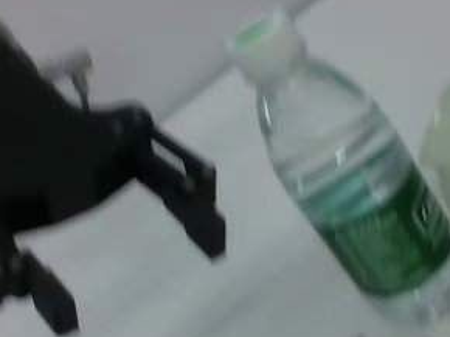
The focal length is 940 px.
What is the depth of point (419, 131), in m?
0.629
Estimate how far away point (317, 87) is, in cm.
42.0
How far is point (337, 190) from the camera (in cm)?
43.5
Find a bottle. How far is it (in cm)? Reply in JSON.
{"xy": [342, 162], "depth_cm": 42.9}
